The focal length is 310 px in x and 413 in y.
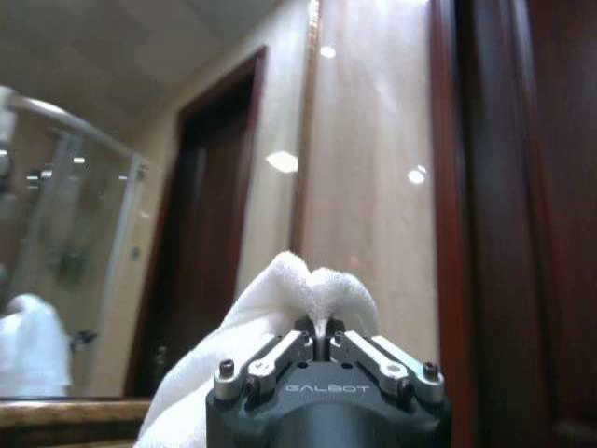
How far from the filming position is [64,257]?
203.0 cm

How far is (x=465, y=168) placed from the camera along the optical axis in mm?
812

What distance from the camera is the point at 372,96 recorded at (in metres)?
0.995

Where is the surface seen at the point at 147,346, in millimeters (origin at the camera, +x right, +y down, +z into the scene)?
(-778, 449, 1503)

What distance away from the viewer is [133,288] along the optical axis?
166.1 cm

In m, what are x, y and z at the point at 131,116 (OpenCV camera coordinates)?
(-1.205, -0.576, 2.100)

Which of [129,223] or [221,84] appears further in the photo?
[129,223]

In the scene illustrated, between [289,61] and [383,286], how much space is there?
822 mm

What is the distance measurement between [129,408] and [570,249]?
92.4 centimetres

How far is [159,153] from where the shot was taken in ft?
6.135

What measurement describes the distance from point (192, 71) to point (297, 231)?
1322 millimetres

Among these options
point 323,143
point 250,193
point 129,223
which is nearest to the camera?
point 323,143

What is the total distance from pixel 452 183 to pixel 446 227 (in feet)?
0.280

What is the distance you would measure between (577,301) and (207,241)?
1.364 m

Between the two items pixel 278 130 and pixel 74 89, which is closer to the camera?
pixel 278 130

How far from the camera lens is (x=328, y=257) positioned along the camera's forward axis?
3.118ft

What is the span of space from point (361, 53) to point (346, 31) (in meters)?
0.126

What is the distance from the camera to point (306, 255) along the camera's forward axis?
1.000 meters

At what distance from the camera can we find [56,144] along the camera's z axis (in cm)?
175.3

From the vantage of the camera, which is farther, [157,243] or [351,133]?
[157,243]

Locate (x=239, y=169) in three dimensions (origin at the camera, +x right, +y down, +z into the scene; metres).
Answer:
(-0.305, -0.203, 1.435)

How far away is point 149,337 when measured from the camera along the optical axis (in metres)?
1.519

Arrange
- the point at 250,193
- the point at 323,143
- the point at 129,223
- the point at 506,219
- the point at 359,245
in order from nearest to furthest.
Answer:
the point at 506,219 < the point at 359,245 < the point at 323,143 < the point at 250,193 < the point at 129,223
